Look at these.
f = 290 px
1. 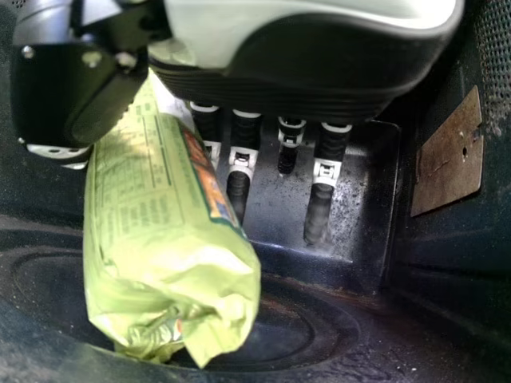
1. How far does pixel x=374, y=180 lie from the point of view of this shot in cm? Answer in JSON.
{"answer_cm": 31.1}
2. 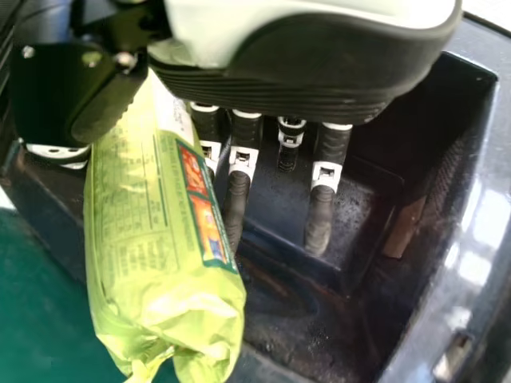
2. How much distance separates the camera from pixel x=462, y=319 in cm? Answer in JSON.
{"answer_cm": 7.9}
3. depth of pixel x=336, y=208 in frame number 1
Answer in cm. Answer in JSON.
{"answer_cm": 31.9}
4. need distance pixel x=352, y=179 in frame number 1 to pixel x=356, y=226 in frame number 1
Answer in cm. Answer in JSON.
{"answer_cm": 5.3}
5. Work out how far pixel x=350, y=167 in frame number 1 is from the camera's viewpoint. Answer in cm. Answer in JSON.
{"answer_cm": 32.2}
